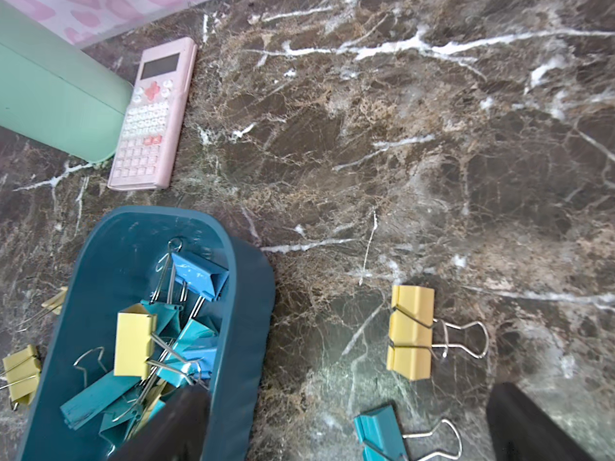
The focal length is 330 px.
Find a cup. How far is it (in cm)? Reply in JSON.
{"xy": [11, 72], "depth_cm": 29.3}
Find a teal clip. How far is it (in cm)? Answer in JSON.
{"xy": [384, 451], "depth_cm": 18.7}
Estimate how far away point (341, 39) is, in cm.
29.9
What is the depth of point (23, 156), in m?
0.48
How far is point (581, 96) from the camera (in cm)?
21.0
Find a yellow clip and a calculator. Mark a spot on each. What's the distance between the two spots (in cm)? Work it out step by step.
Yellow clip: at (411, 330), depth: about 19.8 cm
Calculator: at (153, 118), depth: about 35.2 cm
Gap across the image: about 29.4 cm
Depth gap = 35.2 - 19.8 = 15.4 cm
Straight-line distance = sqrt(gap across the image^2 + depth gap^2) = sqrt(29.4^2 + 15.4^2) = 33.2 cm
